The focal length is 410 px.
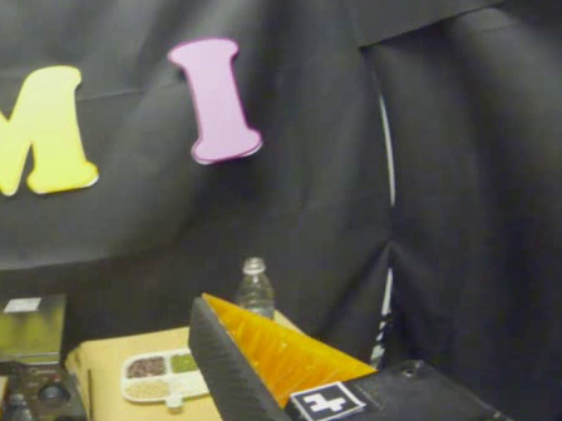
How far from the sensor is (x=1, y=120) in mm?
670

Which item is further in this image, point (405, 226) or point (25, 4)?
point (405, 226)

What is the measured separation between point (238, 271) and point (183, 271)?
0.451ft

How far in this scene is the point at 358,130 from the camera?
1.068 m

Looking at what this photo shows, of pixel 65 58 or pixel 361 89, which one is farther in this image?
pixel 361 89

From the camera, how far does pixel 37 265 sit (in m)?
0.741

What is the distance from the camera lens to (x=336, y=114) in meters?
1.046

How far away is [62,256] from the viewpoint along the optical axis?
768 mm

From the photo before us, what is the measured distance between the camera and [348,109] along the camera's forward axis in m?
1.056

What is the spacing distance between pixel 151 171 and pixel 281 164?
32.5 cm

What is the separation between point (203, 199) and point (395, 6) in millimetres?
720

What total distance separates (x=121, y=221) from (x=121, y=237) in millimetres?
41

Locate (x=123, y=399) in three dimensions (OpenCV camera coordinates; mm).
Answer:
(-214, 365, 578)

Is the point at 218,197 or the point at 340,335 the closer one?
the point at 218,197

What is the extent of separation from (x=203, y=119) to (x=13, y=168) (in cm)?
44.4

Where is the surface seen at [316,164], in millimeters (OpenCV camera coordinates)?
(94, -126, 1039)

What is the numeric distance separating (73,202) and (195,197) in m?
0.271

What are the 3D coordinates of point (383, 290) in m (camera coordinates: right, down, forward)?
(0.325, 0.264, 1.171)

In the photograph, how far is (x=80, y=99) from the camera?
75.6cm

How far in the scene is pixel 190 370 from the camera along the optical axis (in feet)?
2.182

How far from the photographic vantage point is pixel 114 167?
80.4cm
